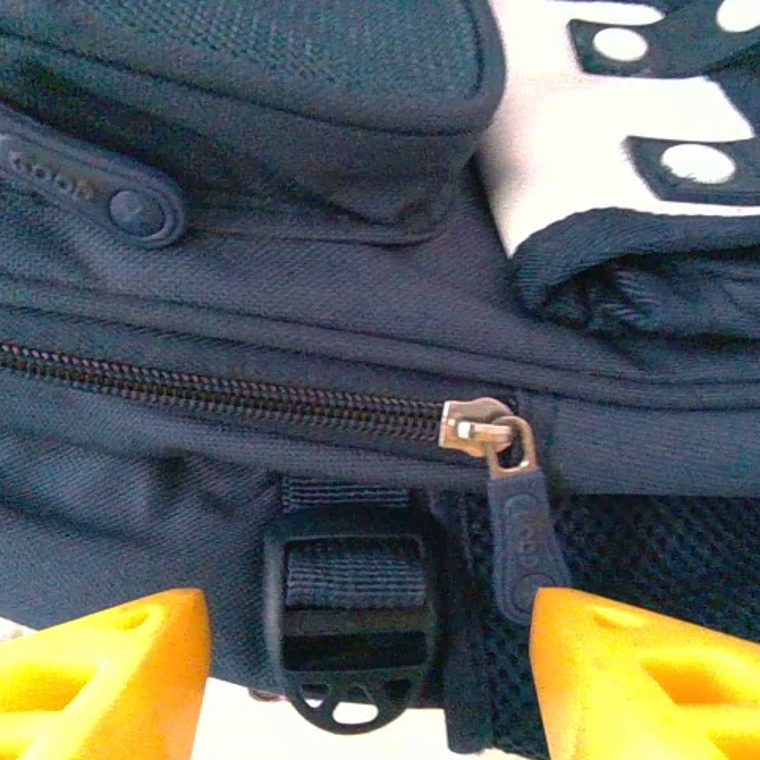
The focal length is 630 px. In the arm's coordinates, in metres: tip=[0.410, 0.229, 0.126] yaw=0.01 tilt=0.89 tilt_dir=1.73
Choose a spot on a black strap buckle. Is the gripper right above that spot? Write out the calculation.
Black strap buckle: pixel (338, 656)
Where the gripper would land: (395, 629)
Offset right in the picture ≈ -0.011 m
Offset up in the picture ≈ -0.004 m
Picture right, in the arm's axes = (cos(yaw), sin(yaw)) = (cos(0.01), sin(0.01)) = (1.000, 0.010)
Picture up, in the arm's axes = (-sin(yaw), cos(yaw)) = (-0.010, 1.000)
Move = offset right × picture right + offset up × picture up = -0.011 × (1.000, 0.010) + (-0.004) × (-0.010, 1.000) = (-0.011, -0.004) m
Target = tip + move = (0.410, 0.229) + (-0.011, -0.004) = (0.399, 0.225) m
Length of the move = √((-0.011)² + (-0.004)²) = 0.012 m
Lined up (within 0.02 m)? 0.012 < 0.02, so yes
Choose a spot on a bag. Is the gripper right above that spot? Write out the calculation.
Bag: pixel (326, 467)
Where the gripper would land: (395, 629)
Offset right in the picture ≈ -0.011 m
Offset up in the picture ≈ 0.029 m
Picture right, in the arm's axes = (cos(yaw), sin(yaw)) = (cos(0.01), sin(0.01)) = (1.000, 0.010)
Picture up, in the arm's axes = (-sin(yaw), cos(yaw)) = (-0.010, 1.000)
Move = offset right × picture right + offset up × picture up = -0.011 × (1.000, 0.010) + 0.029 × (-0.010, 1.000) = (-0.011, 0.029) m
Target = tip + move = (0.410, 0.229) + (-0.011, 0.029) = (0.399, 0.258) m
Length of the move = √((-0.011)² + 0.029²) = 0.031 m
Lined up (within 0.02 m)? 0.031 ≥ 0.02, so no
